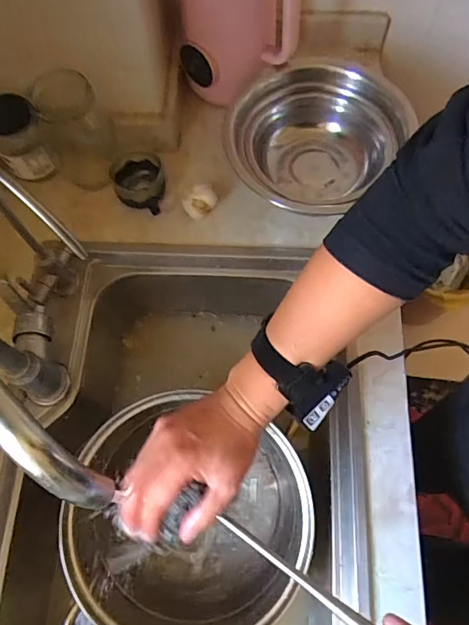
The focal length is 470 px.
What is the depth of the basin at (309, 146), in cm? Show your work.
Endpoints: (372, 68), (257, 193)
Physical span: about 24.6 cm
Apparent span = sqrt((372 - 257)^2 + (193 - 68)^2) = 170 px
Distance = focal length * physical span / apparent span = 470 * 24.6 / 170 = 68.0 cm
